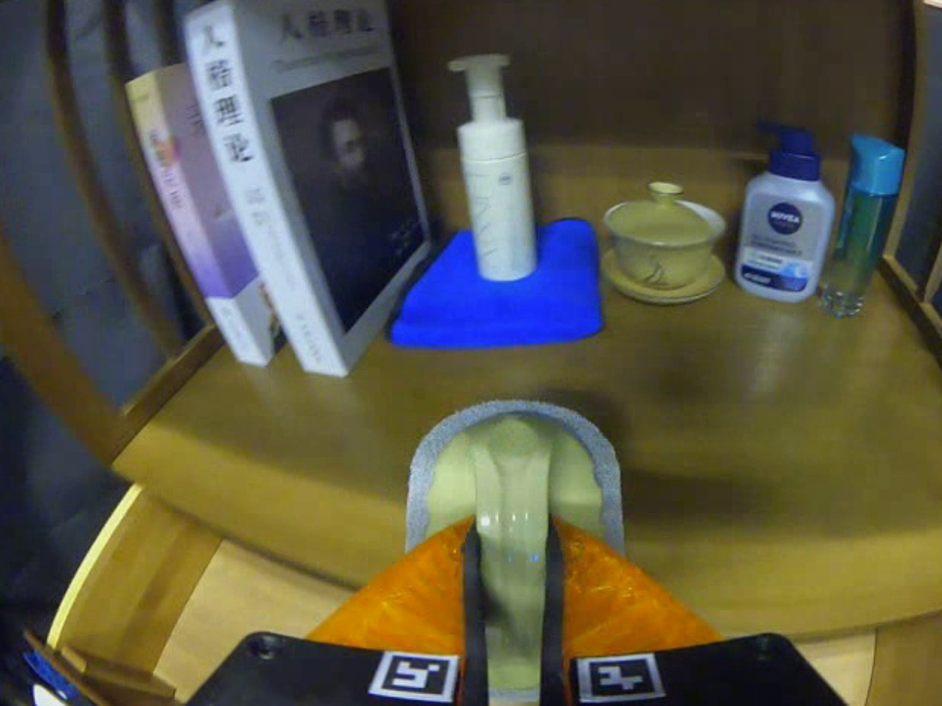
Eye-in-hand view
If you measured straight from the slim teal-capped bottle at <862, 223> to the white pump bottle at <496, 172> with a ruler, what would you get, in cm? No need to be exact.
24
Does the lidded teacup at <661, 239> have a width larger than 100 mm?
No
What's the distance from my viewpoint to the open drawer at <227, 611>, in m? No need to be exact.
0.25
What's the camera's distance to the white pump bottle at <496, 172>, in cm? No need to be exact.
30
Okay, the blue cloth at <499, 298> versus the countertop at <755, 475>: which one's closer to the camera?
countertop
